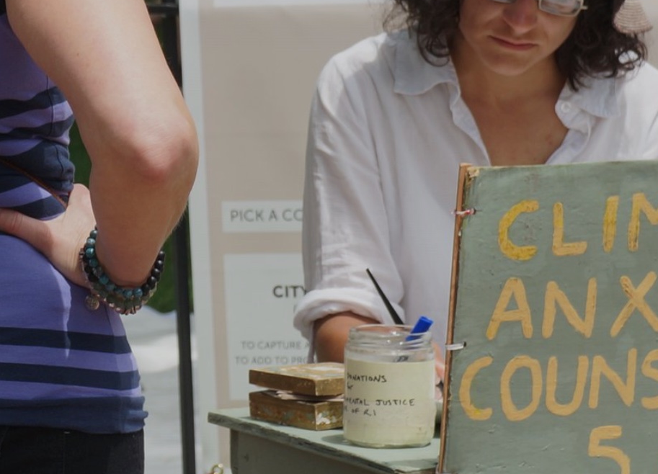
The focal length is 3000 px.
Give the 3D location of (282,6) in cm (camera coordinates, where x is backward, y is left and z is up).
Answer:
(-592, 9, 46)

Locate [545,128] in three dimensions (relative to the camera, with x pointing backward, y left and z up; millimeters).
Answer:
(-5037, -365, 182)

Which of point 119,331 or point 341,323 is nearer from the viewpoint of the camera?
point 119,331

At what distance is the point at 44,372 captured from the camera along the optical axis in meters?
2.81

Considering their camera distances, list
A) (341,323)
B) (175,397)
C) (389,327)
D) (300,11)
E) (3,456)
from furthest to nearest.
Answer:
1. (175,397)
2. (300,11)
3. (341,323)
4. (389,327)
5. (3,456)

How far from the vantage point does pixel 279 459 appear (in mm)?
3611

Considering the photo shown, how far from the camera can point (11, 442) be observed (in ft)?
9.10

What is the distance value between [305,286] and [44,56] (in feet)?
7.77

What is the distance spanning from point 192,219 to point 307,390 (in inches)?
98.5

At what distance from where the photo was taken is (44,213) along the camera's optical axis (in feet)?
9.62

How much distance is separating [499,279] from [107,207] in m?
0.54

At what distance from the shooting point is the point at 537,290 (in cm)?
314

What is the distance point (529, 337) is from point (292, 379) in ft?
1.71

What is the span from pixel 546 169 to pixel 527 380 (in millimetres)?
228

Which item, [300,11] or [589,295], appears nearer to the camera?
[589,295]

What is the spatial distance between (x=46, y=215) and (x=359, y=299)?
1678 mm

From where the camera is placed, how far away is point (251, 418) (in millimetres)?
3689

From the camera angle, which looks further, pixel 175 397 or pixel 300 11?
pixel 175 397

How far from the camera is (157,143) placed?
259cm

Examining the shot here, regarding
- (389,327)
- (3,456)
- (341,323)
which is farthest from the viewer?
(341,323)

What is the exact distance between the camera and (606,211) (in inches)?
125

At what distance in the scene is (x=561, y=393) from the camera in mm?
3182

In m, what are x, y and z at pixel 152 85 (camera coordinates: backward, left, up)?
(-2.59, 0.15, 0.13)
